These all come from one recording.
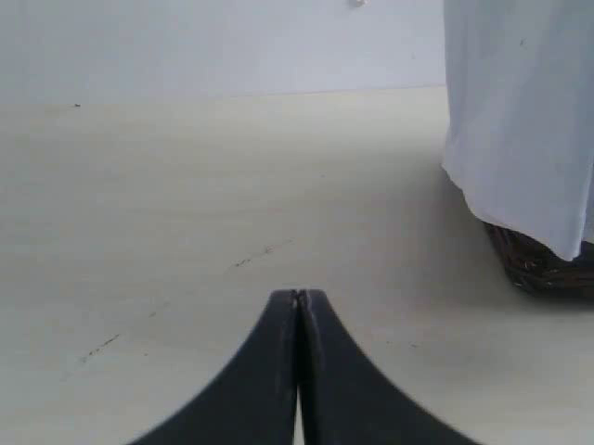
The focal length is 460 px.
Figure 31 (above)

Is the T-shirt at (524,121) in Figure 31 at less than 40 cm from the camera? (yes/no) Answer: yes
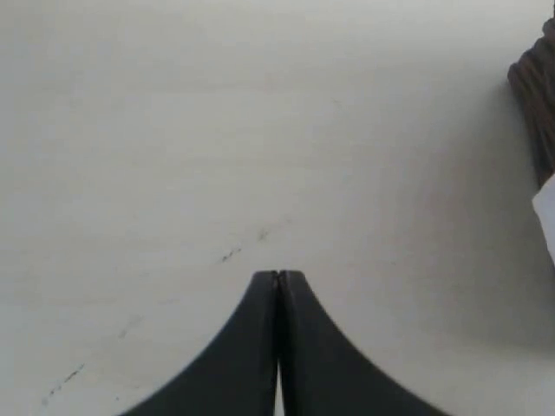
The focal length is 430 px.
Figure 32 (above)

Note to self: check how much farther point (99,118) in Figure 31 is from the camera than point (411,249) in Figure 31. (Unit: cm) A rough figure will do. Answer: 23 cm
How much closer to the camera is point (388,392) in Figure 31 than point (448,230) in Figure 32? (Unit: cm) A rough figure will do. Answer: 23 cm
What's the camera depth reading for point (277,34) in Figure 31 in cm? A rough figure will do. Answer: 62 cm
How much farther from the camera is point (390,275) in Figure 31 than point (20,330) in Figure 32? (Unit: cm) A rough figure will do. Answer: 10 cm
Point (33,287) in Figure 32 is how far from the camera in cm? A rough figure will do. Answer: 28 cm
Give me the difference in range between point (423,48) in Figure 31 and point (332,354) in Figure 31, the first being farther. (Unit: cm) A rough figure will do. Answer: 56 cm
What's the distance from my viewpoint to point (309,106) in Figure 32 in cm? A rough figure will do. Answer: 35 cm
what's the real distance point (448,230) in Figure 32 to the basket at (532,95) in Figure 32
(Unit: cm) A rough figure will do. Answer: 11 cm
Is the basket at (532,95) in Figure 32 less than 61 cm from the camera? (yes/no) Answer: yes
